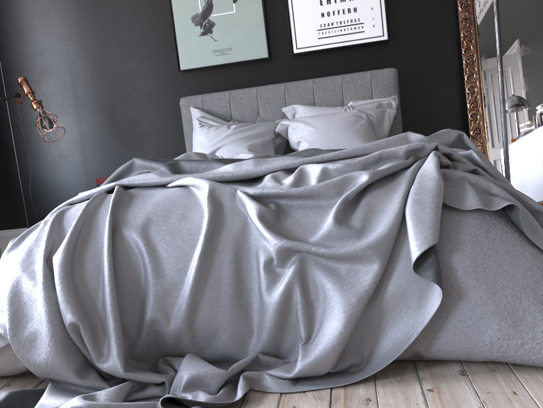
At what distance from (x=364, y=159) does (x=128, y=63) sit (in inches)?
130

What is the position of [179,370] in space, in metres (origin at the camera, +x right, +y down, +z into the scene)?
(-0.31, 0.56, 1.84)

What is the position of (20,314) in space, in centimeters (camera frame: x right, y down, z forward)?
(-91, 40, 199)

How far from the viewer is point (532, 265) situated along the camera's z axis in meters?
1.82

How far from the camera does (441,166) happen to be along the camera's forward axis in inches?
85.1

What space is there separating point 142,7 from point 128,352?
11.8 feet

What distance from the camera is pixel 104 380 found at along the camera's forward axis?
198 cm

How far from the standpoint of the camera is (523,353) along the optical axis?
5.66 ft

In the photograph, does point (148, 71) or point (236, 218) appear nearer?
point (236, 218)

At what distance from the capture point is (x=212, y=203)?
2103mm

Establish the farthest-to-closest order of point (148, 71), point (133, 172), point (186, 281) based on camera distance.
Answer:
point (148, 71), point (133, 172), point (186, 281)

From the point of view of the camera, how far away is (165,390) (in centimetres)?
184

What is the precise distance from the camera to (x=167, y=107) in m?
4.83

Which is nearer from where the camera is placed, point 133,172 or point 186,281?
point 186,281

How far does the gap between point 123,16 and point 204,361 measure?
379 cm

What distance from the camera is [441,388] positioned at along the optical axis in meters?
1.70

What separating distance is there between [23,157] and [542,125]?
14.5ft

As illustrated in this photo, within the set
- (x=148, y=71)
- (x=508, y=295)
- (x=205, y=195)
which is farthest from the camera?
(x=148, y=71)

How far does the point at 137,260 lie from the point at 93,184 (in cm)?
316

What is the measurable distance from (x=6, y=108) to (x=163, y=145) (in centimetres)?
151

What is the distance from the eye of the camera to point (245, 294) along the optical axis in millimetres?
1992

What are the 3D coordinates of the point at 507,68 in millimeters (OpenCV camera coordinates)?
(1815, -1039, 4347)

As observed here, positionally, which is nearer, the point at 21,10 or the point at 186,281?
the point at 186,281
